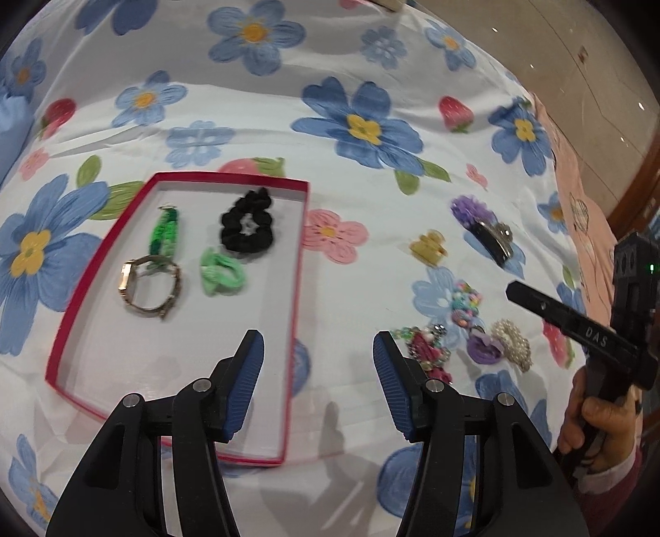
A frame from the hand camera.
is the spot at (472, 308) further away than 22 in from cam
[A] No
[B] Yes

[A]

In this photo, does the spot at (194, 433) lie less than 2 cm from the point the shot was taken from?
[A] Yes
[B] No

[B]

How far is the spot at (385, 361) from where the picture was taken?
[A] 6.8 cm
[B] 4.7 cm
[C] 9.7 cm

[C]

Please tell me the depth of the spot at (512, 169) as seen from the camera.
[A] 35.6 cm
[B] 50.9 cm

[B]

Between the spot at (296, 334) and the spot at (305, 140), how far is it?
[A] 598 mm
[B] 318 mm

[B]

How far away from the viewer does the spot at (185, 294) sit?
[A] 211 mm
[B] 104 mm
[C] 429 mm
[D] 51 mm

[A]

